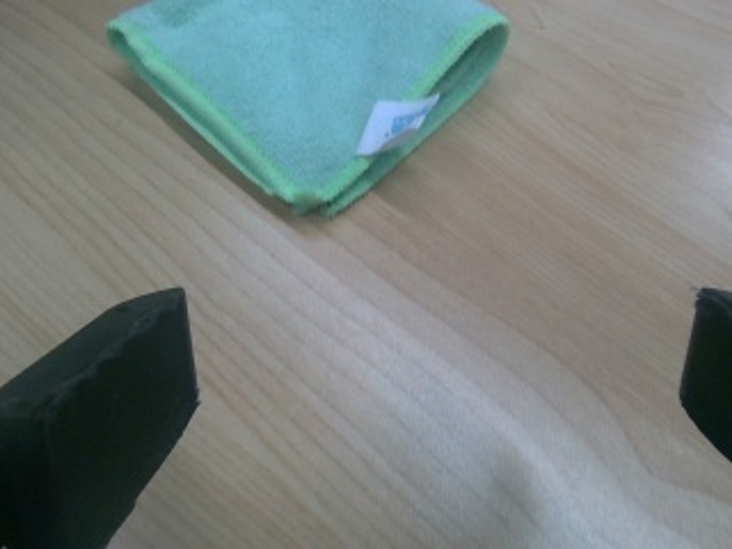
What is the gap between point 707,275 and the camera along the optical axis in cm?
17.4

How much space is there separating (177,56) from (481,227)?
143mm

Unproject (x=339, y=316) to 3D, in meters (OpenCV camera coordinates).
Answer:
(-0.009, 0.014, 0.169)

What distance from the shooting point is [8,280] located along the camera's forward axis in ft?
0.588

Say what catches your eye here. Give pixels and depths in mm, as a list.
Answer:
- cloth (309, 85): 199 mm

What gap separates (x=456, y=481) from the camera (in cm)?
14.3

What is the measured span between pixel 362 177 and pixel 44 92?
0.151m

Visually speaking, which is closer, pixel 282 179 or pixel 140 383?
pixel 140 383

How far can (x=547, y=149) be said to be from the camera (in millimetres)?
205

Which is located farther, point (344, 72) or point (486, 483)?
point (344, 72)

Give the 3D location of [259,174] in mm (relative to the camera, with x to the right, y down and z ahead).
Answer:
(-39, -37, 188)

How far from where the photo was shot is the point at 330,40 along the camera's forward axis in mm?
207

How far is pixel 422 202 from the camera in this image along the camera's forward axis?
19.3 centimetres

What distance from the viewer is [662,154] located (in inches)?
7.98

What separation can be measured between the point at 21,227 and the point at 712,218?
26.3 cm

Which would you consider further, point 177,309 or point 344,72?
point 344,72

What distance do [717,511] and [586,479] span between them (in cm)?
3.8

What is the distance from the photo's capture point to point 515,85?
224 millimetres
